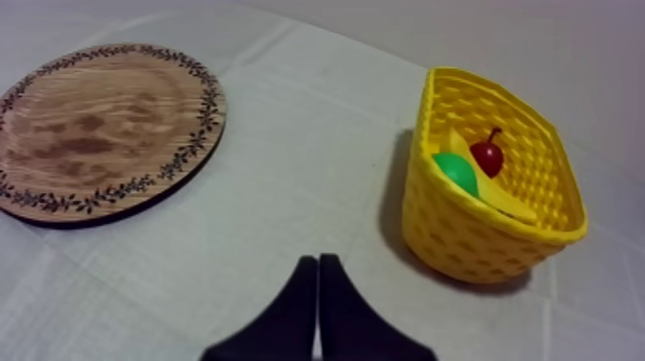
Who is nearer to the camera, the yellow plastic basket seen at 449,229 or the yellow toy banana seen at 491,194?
yellow plastic basket

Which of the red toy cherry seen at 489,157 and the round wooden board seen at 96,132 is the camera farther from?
red toy cherry

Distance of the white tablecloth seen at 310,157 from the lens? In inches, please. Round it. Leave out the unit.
15

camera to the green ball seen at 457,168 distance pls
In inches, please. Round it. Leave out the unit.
14

